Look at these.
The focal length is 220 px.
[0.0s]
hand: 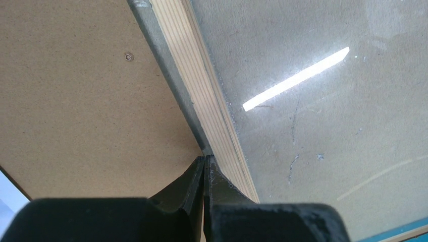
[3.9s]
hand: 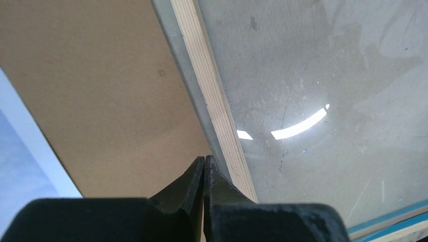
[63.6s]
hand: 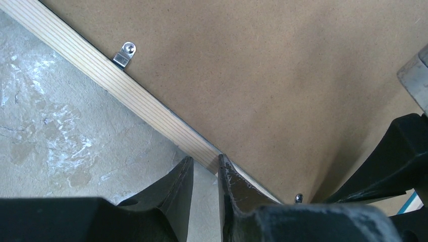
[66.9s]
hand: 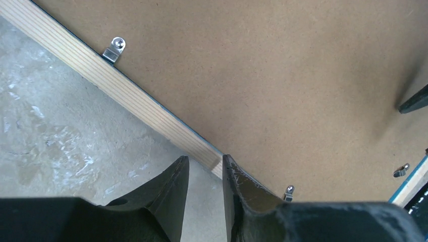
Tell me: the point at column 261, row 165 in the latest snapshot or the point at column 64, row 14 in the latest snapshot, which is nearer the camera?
point at column 64, row 14 in the latest snapshot
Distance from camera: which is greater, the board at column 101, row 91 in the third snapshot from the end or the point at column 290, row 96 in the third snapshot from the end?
point at column 290, row 96 in the third snapshot from the end
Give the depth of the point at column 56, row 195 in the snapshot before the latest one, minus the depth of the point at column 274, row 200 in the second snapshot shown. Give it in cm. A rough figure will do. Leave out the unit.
-10
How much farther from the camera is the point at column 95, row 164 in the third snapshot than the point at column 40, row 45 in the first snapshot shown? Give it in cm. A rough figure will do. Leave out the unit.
3
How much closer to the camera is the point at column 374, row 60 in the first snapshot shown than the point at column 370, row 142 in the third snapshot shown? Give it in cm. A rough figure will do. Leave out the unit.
5
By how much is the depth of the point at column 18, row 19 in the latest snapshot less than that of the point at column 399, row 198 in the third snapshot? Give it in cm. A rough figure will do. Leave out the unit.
11
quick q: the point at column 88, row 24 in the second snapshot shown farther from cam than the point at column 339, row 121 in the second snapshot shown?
no
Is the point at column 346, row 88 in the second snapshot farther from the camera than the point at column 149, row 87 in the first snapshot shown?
yes
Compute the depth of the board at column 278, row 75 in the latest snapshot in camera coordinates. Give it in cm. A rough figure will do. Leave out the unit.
17
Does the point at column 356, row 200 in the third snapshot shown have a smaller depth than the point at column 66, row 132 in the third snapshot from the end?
yes
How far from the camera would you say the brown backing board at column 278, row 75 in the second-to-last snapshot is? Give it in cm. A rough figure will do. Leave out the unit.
16
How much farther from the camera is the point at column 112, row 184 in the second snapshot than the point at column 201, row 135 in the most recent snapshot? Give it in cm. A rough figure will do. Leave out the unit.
4
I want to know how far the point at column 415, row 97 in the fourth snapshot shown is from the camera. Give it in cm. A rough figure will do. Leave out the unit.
18
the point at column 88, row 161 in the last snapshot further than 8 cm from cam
yes
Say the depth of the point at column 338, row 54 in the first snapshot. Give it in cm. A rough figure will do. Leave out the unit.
14
